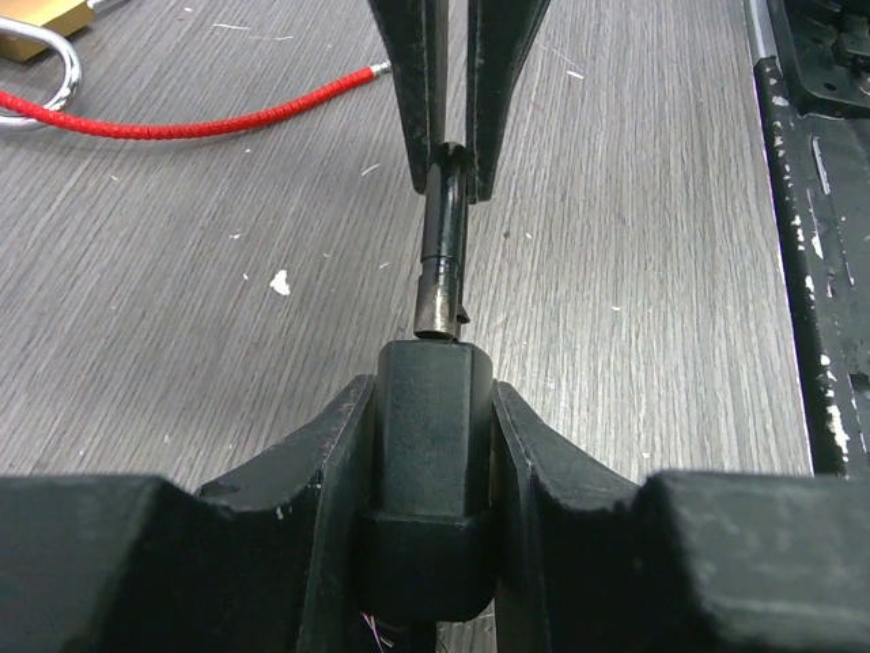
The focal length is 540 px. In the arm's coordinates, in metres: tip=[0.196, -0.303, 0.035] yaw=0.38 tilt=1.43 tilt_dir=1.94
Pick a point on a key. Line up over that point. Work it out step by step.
Key: pixel (442, 260)
Spot straight below the gripper: (427, 389)
Error right in the picture ≈ 0.001 m
Error up in the picture ≈ 0.013 m
Picture right, in the arm's axes = (cos(yaw), sin(yaw)) = (cos(0.38), sin(0.38)) = (0.929, 0.371)
Picture up, in the arm's axes = (-sin(yaw), cos(yaw)) = (-0.371, 0.929)
Move = error right · picture right + error up · picture up = 0.001 · (0.929, 0.371) + 0.013 · (-0.371, 0.929) = (-0.004, 0.012) m
New position = tip + move = (0.196, -0.303) + (-0.004, 0.012) = (0.192, -0.291) m
Distance to move = √((-0.004)² + 0.012²) = 0.013 m
Lined up already (within 0.02 m)? 0.013 < 0.02, so yes
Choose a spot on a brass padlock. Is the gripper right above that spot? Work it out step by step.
Brass padlock: pixel (40, 27)
Spot straight below the gripper: (427, 389)
Error right in the picture ≈ -0.156 m
Error up in the picture ≈ 0.148 m
Picture right, in the arm's axes = (cos(yaw), sin(yaw)) = (cos(0.38), sin(0.38)) = (0.929, 0.371)
Picture up, in the arm's axes = (-sin(yaw), cos(yaw)) = (-0.371, 0.929)
Move = error right · picture right + error up · picture up = -0.156 · (0.929, 0.371) + 0.148 · (-0.371, 0.929) = (-0.200, 0.080) m
New position = tip + move = (0.196, -0.303) + (-0.200, 0.080) = (-0.004, -0.223) m
Distance to move = √((-0.200)² + 0.080²) = 0.215 m
Lined up (within 0.02 m)? 0.215 ≥ 0.02, so no
